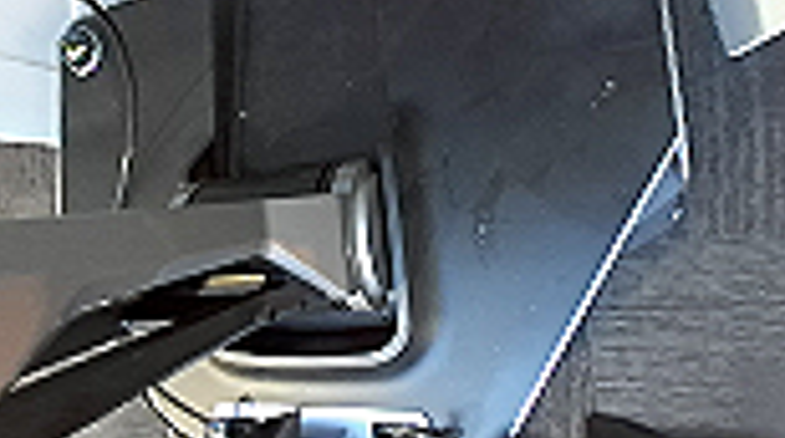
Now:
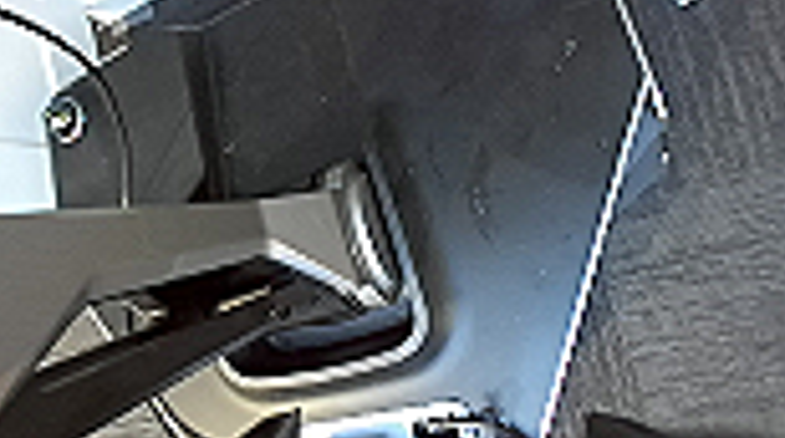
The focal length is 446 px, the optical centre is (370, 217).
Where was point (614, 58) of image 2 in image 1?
[650, 108]
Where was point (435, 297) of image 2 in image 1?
[421, 311]
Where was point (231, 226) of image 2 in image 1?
[234, 227]
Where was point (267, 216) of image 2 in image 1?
[271, 216]
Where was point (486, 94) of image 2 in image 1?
[514, 117]
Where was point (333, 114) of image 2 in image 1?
[355, 102]
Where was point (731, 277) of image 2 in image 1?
[709, 333]
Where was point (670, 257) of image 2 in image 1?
[656, 302]
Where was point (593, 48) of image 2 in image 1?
[632, 93]
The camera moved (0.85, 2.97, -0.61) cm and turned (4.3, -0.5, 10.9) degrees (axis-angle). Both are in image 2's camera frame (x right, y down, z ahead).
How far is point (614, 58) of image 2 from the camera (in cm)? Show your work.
In image 1: (650, 108)
Lens distortion: small
Without the rotation = (650, 108) rotated by (-4.3, 0.5, -10.9) degrees = (628, 92)
Shift in y = 92 - 58 = 34 px
Pixels from centre = 92 - 217 = -125 px
Depth = (focal length * move down - pixels from centre * move ahead) / shift = (446 * 2.97 - (-125) * (-0.61)) / 34 = (1324.62 - 76.25) / 34 = 1248.37 / 34 = 36.7 cm
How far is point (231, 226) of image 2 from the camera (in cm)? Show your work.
In image 1: (234, 227)
Lens distortion: small
Without the rotation = (234, 227) rotated by (-4.3, 0.5, -10.9) degrees = (245, 286)
Shift in y = 286 - 226 = 60 px
Pixels from centre = 286 - 217 = 69 px
Depth = (focal length * move down - pixels from centre * move ahead) / shift = (446 * 2.97 - 69 * (-0.61)) / 60 = (1324.62 - (-42.09)) / 60 = 1366.71 / 60 = 22.8 cm
